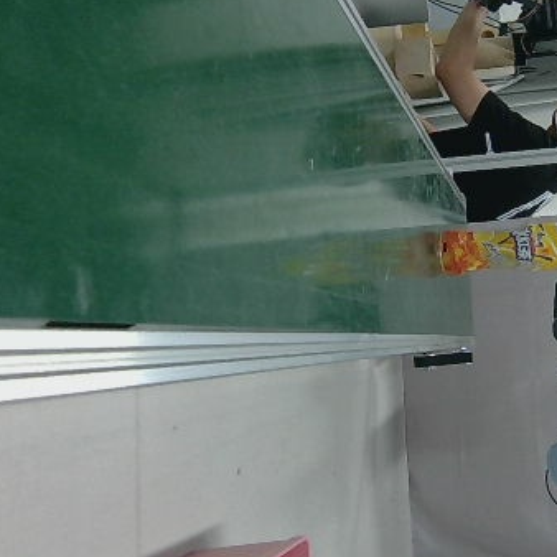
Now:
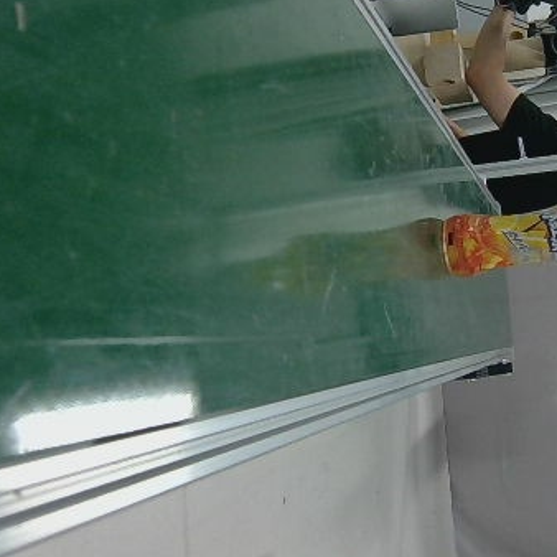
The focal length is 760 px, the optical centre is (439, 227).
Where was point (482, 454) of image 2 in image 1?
[440, 444]
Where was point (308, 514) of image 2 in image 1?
[263, 489]
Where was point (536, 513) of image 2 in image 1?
[492, 503]
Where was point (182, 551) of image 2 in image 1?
[133, 511]
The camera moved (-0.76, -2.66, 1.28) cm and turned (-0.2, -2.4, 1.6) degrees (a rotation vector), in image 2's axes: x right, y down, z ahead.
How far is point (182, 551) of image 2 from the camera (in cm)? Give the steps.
Same point in image 1: (133, 511)
Lens distortion: small
Without the rotation = (133, 511) rotated by (0.2, 2.4, -1.6) degrees = (178, 511)
Parallax in y = 511 − 551 = -40 px
Pixels from centre = 511 − 227 = 284 px
Depth = (focal length × move down − pixels from centre × move ahead) ÷ parallax = (760 × (-2.66) − 284 × 1.28) ÷ (-40) = (-2021.6 − 363.52) ÷ (-40) = -2385.12 ÷ (-40) = 59.6 cm
